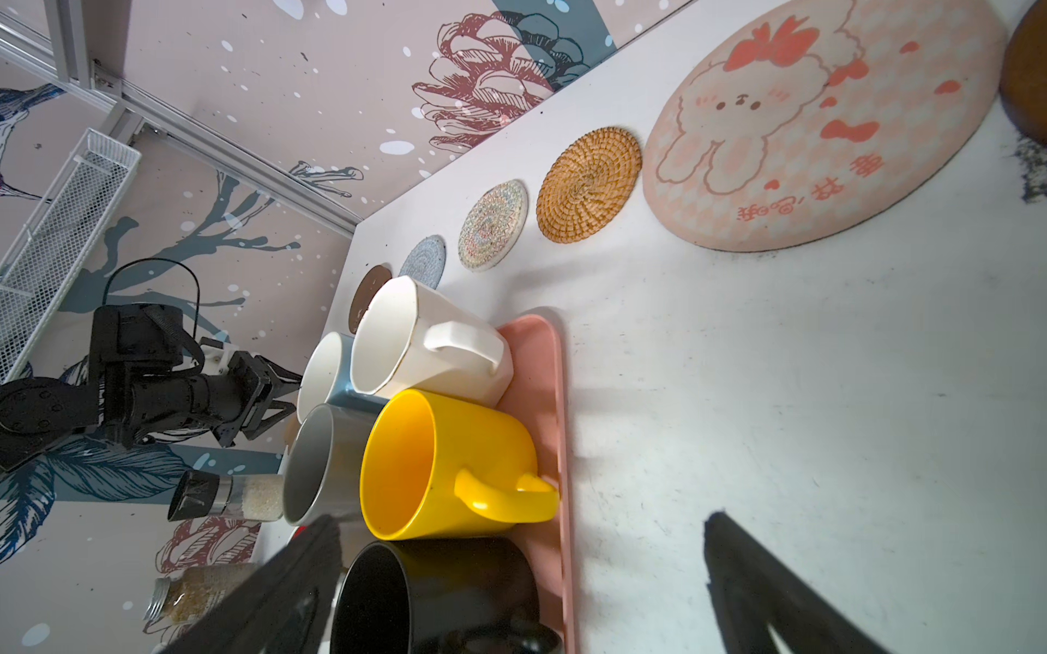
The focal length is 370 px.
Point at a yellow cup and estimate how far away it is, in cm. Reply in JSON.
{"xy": [449, 473], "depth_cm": 20.0}
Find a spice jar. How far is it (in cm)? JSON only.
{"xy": [187, 595], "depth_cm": 47.5}
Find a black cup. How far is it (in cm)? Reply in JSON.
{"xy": [431, 595], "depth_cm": 18.6}
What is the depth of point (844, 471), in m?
0.164
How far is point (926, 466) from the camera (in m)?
0.148
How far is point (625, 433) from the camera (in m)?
0.237
